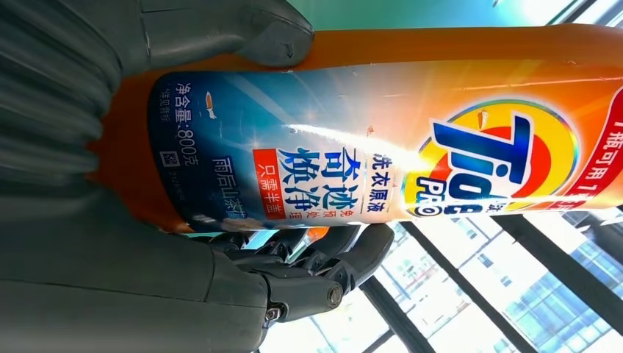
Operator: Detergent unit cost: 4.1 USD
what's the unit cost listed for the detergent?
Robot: 4.1 USD
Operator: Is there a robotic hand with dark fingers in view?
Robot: Yes, a dark robotic hand is visible at the left and bottom of the photo.
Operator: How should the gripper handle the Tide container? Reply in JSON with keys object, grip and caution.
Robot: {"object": "Tide detergent container", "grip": "hold firmly around the body with even pressure", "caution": "avoid squeezing hard, since it may hold liquid"}
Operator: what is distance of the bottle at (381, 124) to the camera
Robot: 109 millimeters
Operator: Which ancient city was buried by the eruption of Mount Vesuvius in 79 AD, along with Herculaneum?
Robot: Pompeii was buried by the eruption of Mount Vesuvius in 79 AD.
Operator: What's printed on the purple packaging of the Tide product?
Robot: The packaging is orange, not purple.
